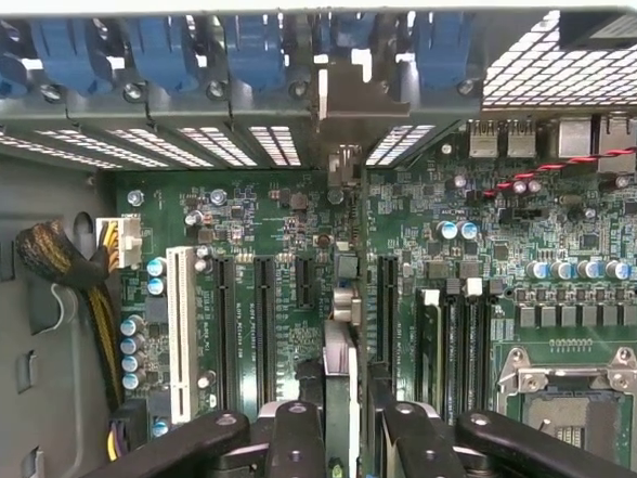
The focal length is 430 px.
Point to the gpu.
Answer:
[343, 350]

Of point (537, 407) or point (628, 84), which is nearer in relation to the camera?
point (628, 84)

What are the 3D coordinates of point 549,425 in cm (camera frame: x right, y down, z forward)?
(11.9, 9.6, 21.4)

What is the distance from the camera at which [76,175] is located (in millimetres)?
191

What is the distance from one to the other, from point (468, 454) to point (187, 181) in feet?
0.568

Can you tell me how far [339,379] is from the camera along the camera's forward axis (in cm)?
13.0

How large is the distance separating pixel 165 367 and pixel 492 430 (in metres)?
0.170

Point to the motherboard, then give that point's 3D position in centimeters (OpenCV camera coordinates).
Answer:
(496, 230), at (8.9, -0.4, 21.3)

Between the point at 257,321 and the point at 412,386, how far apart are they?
8.5 centimetres

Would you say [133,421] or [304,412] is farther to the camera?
[133,421]

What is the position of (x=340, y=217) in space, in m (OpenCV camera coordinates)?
(0.011, -0.011, 0.213)

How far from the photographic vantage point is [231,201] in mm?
214

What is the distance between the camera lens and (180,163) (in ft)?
0.615

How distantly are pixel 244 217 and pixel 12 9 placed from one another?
15.2 cm

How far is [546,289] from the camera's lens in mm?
213

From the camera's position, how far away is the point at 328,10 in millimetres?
64

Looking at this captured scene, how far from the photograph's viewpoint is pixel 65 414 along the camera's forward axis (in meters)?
0.181

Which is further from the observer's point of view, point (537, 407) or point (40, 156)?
point (537, 407)

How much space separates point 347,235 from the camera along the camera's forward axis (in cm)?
21.4
